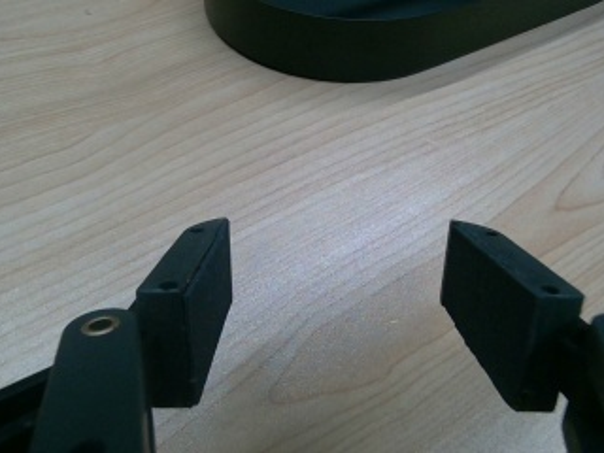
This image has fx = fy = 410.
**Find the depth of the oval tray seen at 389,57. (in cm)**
18.9 centimeters

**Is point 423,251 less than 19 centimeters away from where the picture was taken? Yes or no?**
yes

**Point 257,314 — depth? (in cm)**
12.9 centimeters

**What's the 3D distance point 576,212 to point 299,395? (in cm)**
12.7 centimeters

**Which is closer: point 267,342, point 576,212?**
point 267,342

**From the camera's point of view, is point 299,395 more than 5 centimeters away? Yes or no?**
yes

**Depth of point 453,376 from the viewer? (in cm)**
12.1 centimeters

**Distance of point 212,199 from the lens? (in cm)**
15.4 centimeters

